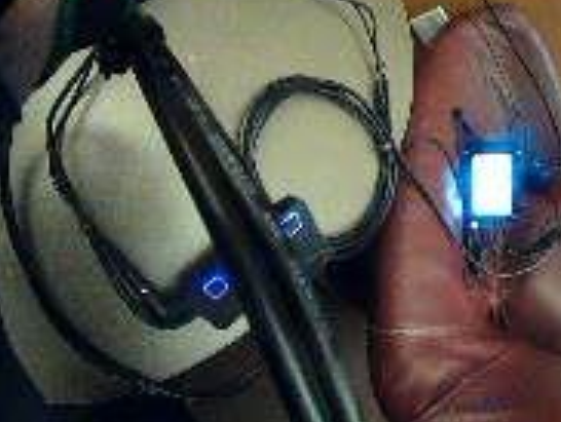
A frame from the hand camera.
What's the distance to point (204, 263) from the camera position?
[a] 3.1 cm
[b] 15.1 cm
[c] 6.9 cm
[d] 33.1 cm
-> b
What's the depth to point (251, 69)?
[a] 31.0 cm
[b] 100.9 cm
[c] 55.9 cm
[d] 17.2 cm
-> d
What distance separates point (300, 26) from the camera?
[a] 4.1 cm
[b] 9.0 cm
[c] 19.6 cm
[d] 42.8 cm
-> c
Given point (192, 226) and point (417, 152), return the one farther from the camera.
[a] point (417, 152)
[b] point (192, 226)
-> a
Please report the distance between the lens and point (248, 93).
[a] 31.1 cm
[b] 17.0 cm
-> b
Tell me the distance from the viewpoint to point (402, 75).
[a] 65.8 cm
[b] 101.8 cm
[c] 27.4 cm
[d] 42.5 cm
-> c
